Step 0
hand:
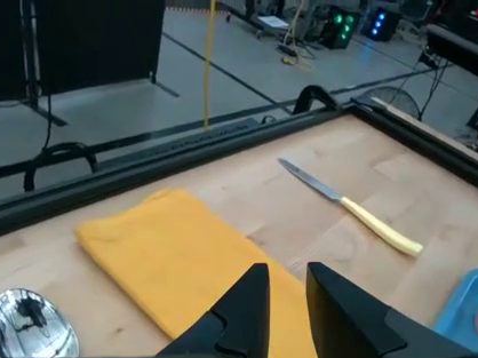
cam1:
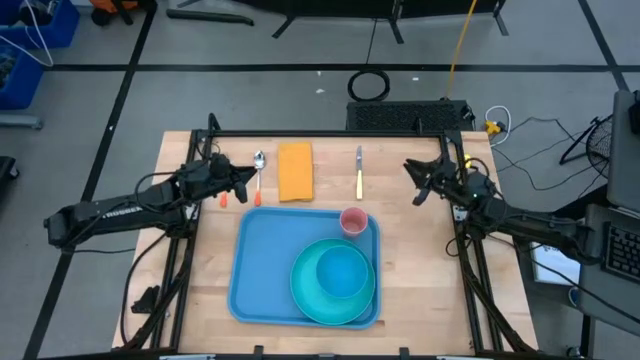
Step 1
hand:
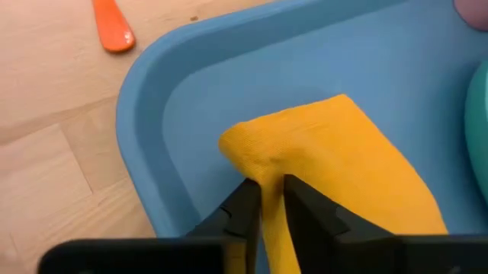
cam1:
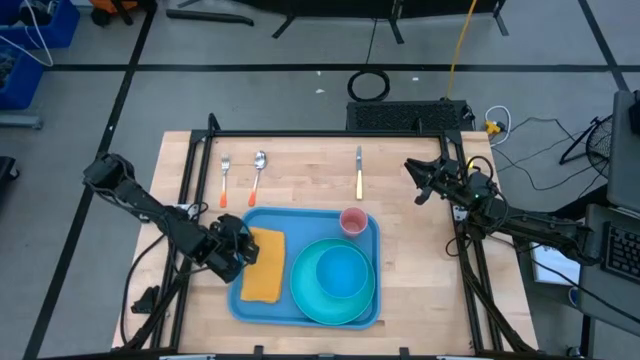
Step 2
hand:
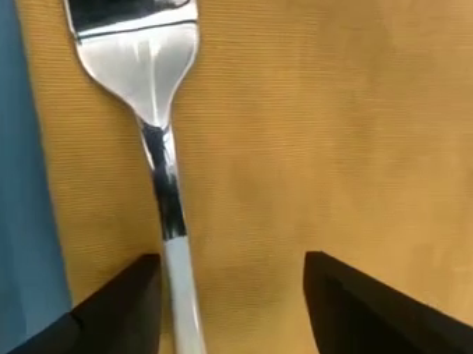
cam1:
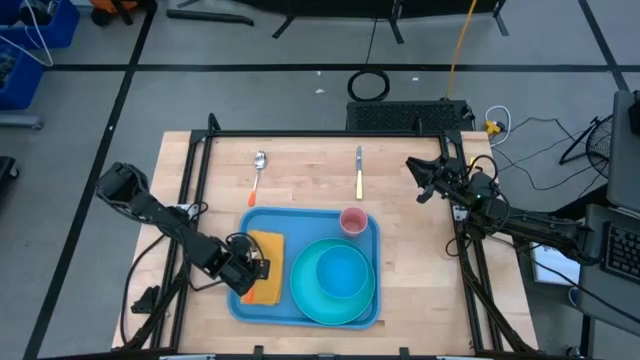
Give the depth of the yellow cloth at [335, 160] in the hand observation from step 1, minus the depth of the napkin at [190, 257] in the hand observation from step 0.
-19.6 cm
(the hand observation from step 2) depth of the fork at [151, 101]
9.7 cm
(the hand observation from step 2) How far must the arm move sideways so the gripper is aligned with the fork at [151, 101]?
1.8 cm to the left
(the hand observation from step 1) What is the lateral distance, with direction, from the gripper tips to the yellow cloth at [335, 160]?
3.6 cm to the right
